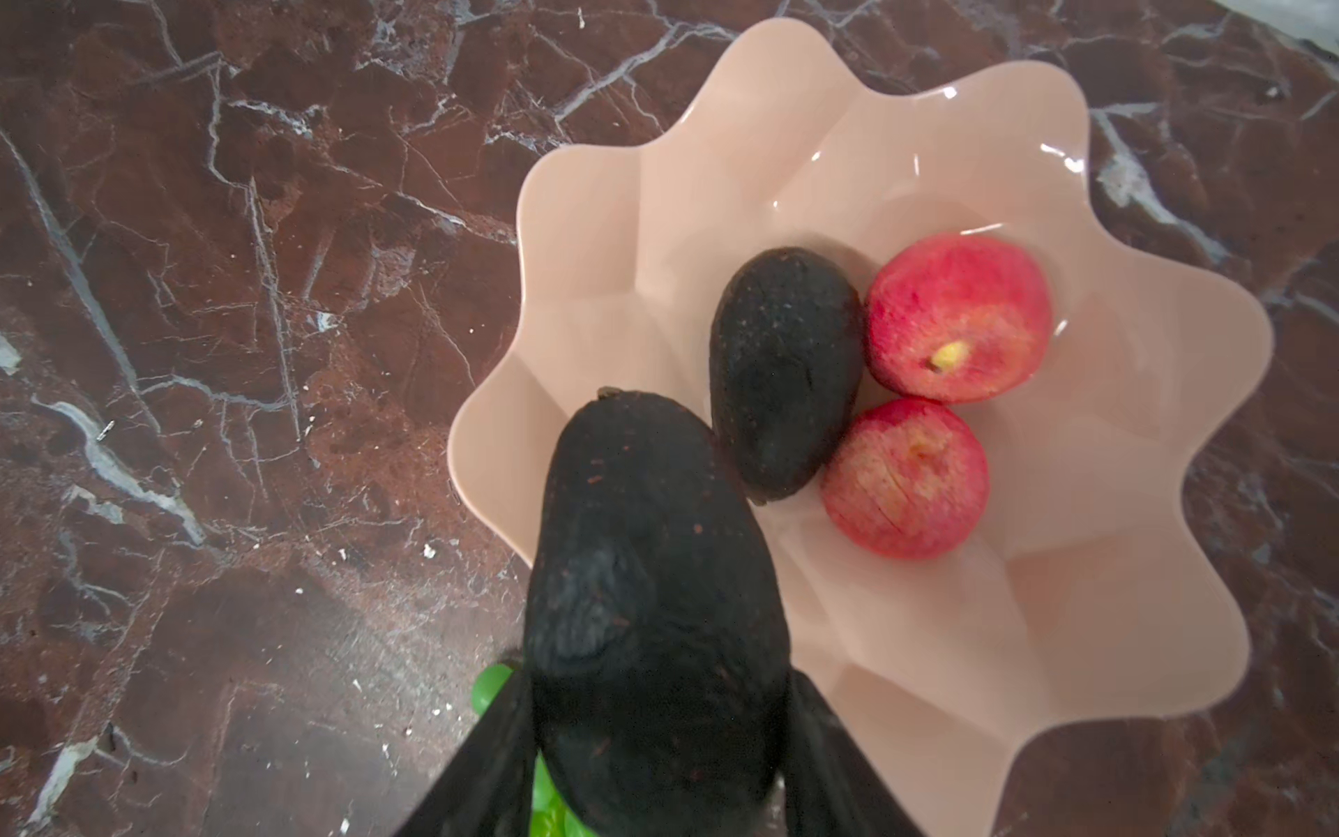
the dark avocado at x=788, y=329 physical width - 5.3 centimetres.
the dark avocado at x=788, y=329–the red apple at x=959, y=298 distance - 5.2 centimetres.
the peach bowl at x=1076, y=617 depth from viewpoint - 15.6 centimetres.
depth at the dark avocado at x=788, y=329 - 16.4 centimetres.
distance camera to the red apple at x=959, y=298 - 14.7 centimetres.
